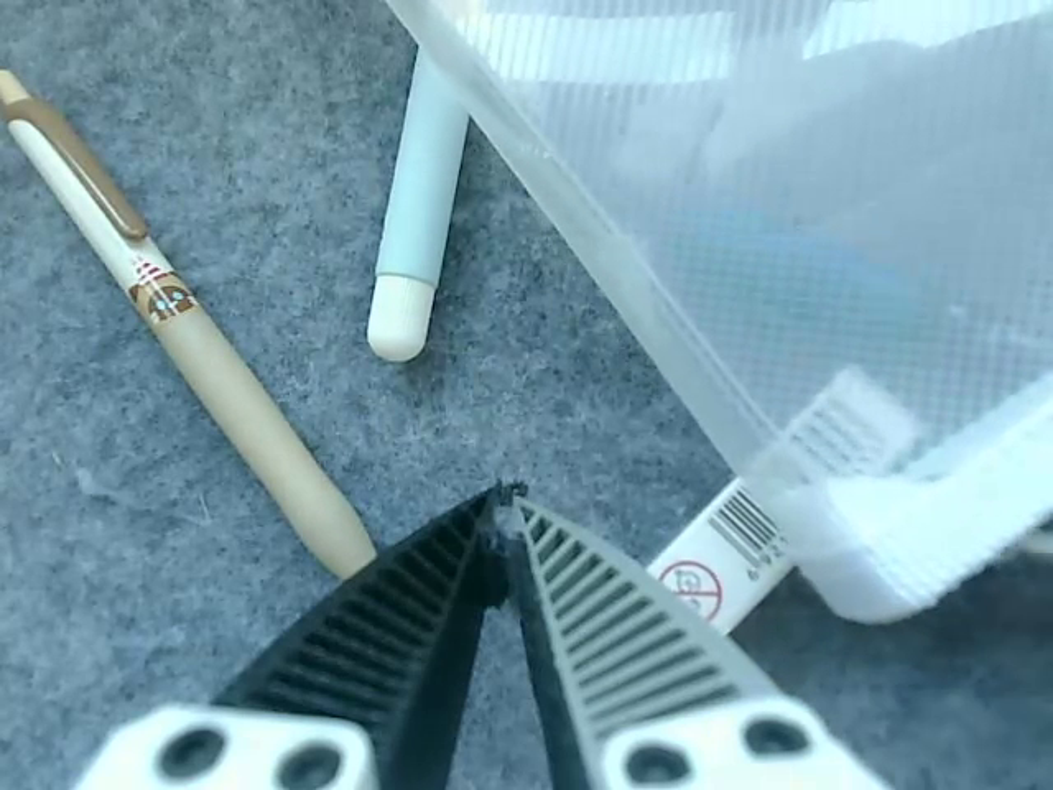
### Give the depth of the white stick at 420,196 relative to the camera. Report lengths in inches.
5.3 inches

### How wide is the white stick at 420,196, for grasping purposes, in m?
0.012 meters

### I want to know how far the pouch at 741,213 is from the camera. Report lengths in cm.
12.9 centimeters

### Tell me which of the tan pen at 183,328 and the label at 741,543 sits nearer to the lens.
The label

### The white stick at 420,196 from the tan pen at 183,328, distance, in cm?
5.1 centimeters

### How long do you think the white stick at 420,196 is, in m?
0.054 meters

